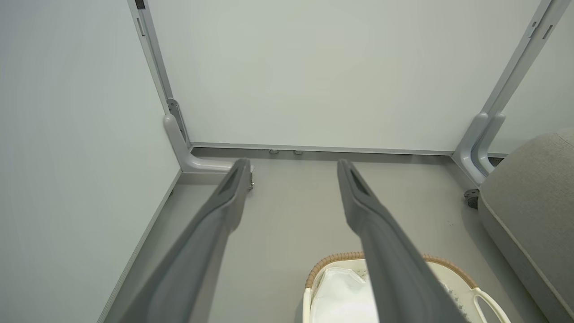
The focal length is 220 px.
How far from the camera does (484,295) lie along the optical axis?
327 mm

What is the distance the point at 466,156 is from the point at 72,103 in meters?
1.004

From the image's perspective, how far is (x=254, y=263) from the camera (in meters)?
0.515

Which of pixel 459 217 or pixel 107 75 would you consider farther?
pixel 459 217

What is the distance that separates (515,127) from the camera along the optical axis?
0.699m

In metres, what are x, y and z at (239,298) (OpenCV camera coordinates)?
(-0.104, 0.308, 0.457)

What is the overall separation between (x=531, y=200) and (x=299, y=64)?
0.592 m

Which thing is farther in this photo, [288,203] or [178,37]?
[288,203]

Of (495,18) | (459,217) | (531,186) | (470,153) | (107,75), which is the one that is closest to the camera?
(107,75)

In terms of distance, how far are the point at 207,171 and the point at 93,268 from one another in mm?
339

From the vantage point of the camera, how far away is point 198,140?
72.4cm

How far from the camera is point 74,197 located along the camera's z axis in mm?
300

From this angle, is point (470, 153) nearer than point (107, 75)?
No

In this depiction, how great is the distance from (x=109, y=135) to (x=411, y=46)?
0.687 metres

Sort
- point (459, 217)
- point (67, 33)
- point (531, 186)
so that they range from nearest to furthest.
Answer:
1. point (67, 33)
2. point (531, 186)
3. point (459, 217)

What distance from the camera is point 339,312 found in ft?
1.284

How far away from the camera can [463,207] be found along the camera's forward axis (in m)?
0.658

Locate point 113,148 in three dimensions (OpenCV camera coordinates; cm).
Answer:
(-30.4, -0.9, 37.2)

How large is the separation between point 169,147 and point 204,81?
7.97 inches

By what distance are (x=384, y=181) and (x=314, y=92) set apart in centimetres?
38.0

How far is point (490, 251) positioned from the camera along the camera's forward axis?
55.0 cm

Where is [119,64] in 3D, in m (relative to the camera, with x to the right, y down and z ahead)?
(-0.298, -0.158, 0.374)

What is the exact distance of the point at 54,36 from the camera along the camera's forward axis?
0.837 ft
